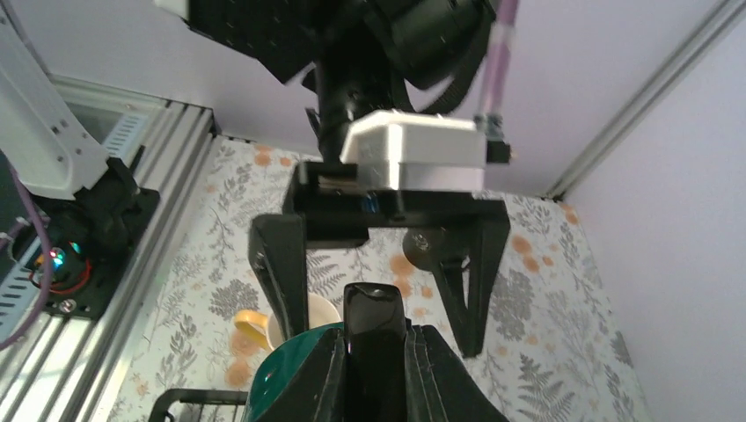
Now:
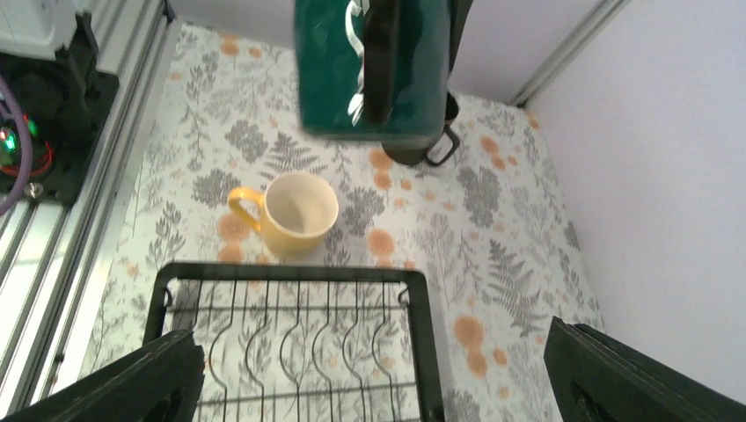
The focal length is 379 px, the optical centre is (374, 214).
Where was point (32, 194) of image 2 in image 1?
[66, 310]
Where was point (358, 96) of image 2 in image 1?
moved
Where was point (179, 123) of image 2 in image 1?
[207, 234]
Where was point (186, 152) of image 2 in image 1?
[209, 263]
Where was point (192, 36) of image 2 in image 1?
[230, 150]
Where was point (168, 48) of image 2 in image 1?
[208, 162]
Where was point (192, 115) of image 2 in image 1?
[220, 226]
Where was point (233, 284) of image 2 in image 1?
[234, 408]
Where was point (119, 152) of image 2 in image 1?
[149, 264]
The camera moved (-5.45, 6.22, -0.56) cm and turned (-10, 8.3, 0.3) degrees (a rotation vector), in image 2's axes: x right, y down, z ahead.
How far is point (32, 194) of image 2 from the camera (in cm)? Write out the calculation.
Match in image 1: (66, 310)
Lens distortion: small
With the camera's turn undone = (66, 310) rotated by (10, -8.3, -0.3) degrees = (-25, 252)
Parallax in y = 252 - 194 = 58 px
Pixels from centre = 252 - 214 = 38 px
Depth = (focal length × move down - pixels from centre × move ahead) / parallax = (379 × 6.22 - 38 × (-0.56)) / 58 = (2357.38 - (-21.28)) / 58 = 2378.66 / 58 = 41.0 cm
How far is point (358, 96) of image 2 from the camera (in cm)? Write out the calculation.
Match in image 1: it moved, so can't triangulate
Depth ≈ 17.8 cm
